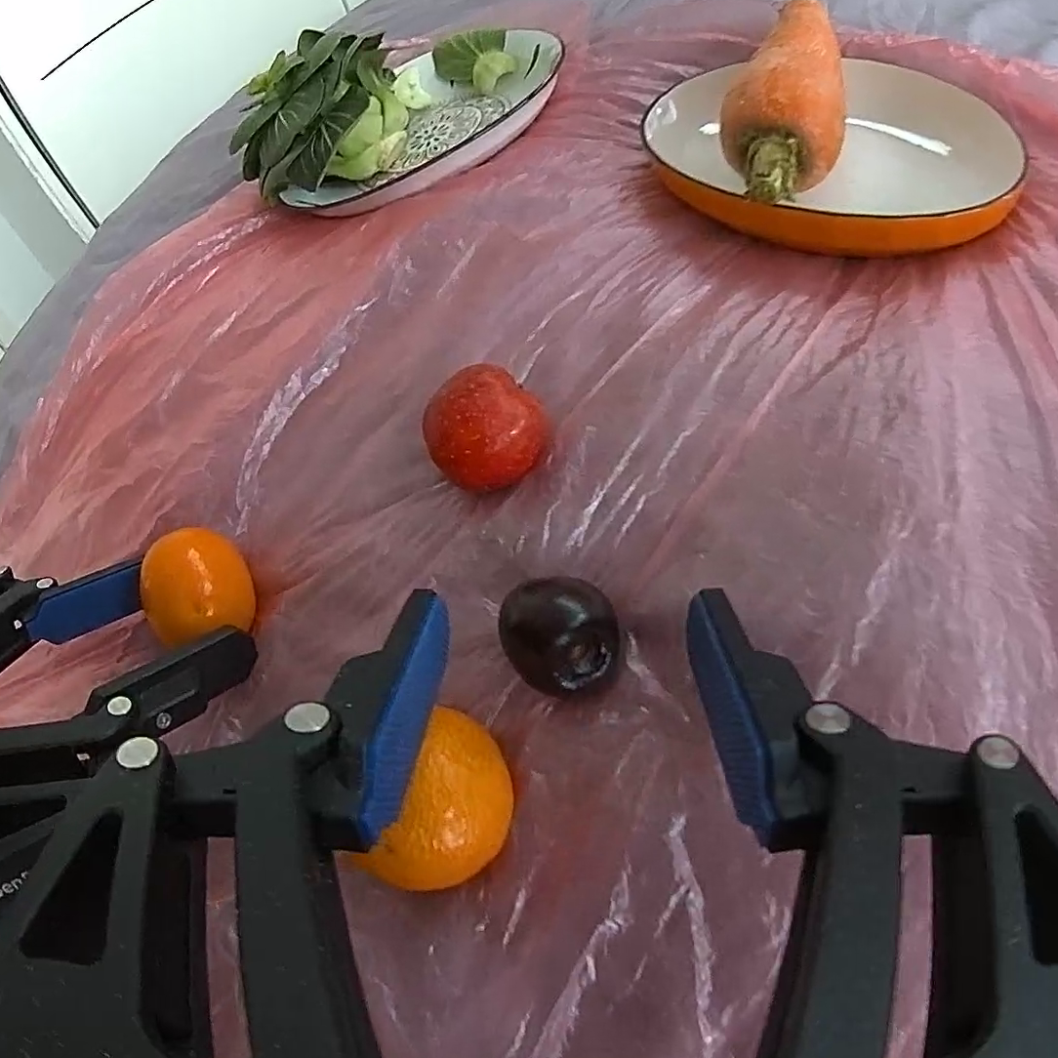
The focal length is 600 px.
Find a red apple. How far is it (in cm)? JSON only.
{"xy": [485, 427], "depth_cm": 15.4}
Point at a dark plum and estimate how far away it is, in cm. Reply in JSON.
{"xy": [561, 637], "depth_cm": 12.3}
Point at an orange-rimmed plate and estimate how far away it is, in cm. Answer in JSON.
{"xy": [869, 223], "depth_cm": 16.8}
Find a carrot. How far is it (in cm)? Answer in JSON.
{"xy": [786, 86], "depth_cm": 18.2}
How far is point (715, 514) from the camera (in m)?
0.141
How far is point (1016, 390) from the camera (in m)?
0.132
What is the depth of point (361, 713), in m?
0.078
